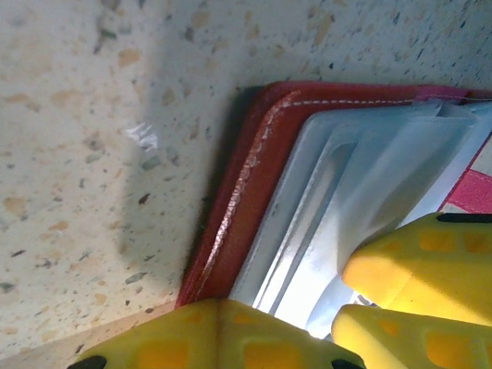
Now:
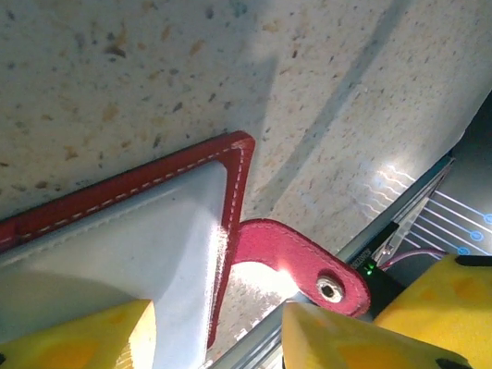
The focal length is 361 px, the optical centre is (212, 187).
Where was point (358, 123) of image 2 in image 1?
out of view
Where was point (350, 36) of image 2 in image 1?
out of view
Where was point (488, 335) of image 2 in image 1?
out of view
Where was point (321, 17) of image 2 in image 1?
out of view
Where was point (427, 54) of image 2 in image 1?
out of view
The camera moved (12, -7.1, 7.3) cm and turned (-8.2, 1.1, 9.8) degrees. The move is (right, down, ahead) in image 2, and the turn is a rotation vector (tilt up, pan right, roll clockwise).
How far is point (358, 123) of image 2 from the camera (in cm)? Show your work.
Match in image 1: out of view, so can't triangulate
Depth by eye ≈ 16.0 cm
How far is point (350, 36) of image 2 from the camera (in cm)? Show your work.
Match in image 1: out of view, so can't triangulate
Depth by eye ≈ 11.2 cm
